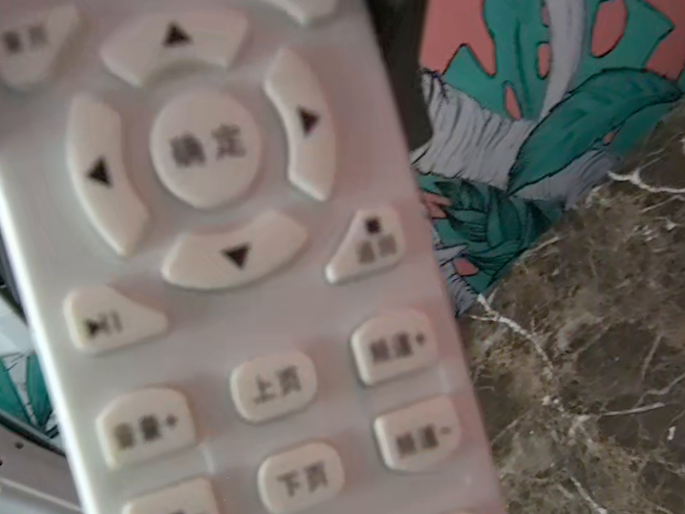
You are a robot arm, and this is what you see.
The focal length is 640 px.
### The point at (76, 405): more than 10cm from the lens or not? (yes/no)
no

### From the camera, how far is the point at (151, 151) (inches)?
around 3in

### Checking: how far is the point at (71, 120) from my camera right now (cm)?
around 7cm

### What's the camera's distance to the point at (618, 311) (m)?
around 0.51m

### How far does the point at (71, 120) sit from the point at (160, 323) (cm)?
around 2cm

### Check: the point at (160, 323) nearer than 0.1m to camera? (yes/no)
yes

